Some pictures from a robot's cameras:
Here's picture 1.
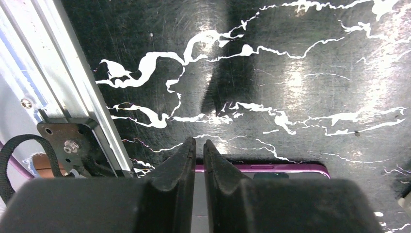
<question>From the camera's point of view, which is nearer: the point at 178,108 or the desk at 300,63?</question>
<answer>desk at 300,63</answer>
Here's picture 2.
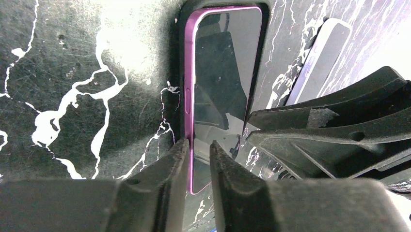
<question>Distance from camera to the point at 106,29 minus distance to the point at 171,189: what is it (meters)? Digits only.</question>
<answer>0.036</answer>
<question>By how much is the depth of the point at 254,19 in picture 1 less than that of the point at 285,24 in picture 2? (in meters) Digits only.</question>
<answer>0.072</answer>
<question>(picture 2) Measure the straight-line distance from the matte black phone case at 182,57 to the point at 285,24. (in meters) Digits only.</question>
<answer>0.120</answer>
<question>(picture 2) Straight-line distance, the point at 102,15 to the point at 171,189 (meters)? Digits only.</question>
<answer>0.083</answer>
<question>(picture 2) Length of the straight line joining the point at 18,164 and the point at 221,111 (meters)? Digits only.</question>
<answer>0.126</answer>
